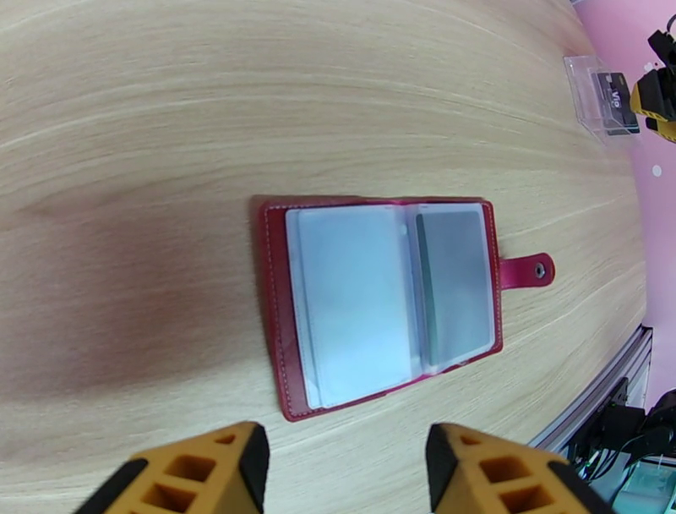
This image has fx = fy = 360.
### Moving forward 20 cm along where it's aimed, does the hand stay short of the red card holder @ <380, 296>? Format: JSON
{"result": false}

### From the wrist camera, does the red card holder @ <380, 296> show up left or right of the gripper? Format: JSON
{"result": "right"}

